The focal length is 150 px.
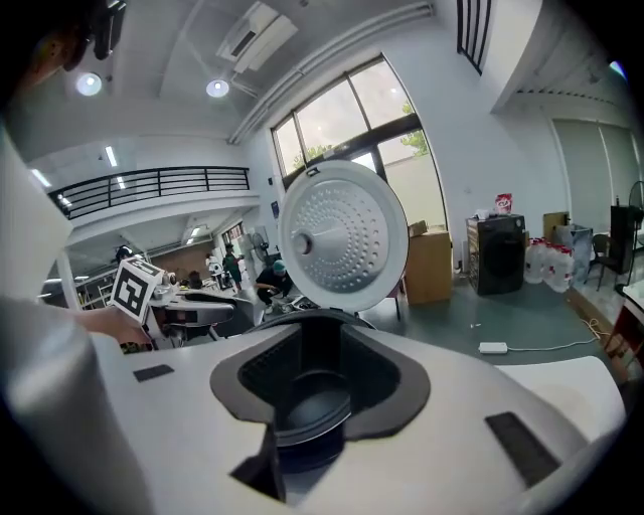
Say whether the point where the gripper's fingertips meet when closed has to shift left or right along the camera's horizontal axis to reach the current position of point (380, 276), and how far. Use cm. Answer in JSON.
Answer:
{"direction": "right", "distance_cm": 9.3}

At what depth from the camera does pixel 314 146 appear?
10.554ft

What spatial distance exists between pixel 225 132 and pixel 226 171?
139.7cm

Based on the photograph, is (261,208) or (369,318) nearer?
(369,318)

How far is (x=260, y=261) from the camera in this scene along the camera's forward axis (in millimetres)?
4421

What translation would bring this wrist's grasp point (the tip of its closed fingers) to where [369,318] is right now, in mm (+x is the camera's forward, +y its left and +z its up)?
(1520, -560, -710)

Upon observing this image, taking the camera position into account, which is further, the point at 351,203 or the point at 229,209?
the point at 229,209

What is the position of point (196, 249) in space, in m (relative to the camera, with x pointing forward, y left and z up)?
(5.837, 5.742, 0.103)

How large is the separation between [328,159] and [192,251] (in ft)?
22.56

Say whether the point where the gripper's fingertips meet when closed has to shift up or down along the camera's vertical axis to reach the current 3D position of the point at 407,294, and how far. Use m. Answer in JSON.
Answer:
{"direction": "down", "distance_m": 0.437}

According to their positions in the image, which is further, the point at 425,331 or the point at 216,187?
the point at 216,187

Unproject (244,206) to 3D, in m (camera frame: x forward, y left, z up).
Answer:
(4.139, 2.311, 1.355)

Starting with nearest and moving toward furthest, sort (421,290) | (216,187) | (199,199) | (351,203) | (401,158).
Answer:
(351,203), (421,290), (401,158), (199,199), (216,187)

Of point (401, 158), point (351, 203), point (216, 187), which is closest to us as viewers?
point (351, 203)

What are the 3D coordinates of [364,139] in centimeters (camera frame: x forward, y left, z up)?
(253.2, -84.5, 222.5)

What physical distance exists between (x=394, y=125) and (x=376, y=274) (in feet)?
10.85

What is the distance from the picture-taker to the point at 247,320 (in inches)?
9.25

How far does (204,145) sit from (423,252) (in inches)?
224.61

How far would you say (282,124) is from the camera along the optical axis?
3.53m

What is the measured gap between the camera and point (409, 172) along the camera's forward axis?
2.35 meters

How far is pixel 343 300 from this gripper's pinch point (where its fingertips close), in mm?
161

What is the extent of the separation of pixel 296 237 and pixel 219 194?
14.248ft

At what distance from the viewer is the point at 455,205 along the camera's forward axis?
1871 millimetres

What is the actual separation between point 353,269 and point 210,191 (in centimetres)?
443.6

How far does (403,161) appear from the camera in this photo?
2.35m

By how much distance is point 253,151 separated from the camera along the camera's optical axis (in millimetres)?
3974

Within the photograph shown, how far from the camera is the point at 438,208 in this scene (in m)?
2.22
